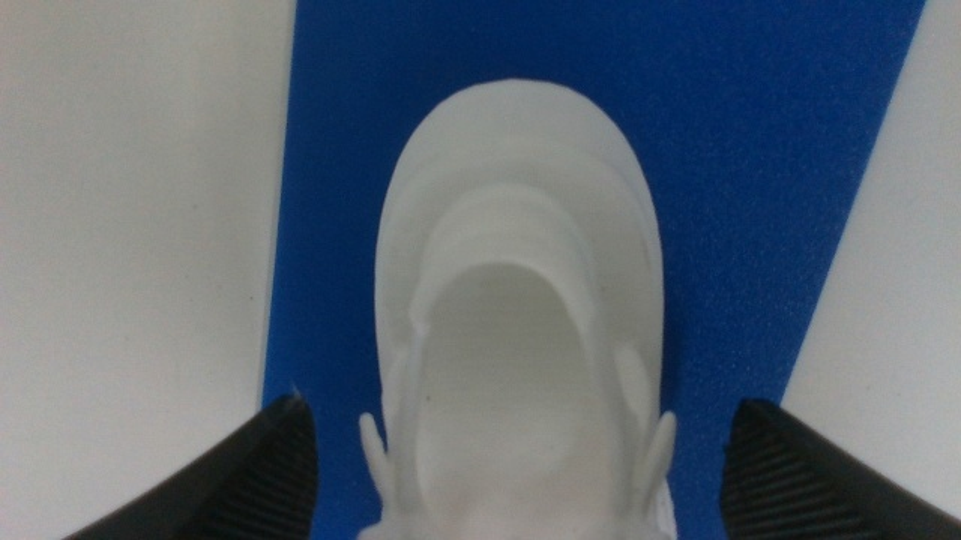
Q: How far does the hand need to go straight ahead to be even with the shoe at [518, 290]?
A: 2.9cm
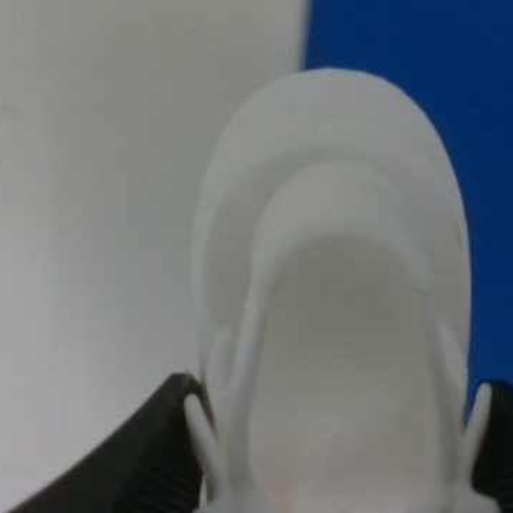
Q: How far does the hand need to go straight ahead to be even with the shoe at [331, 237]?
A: 1.5cm
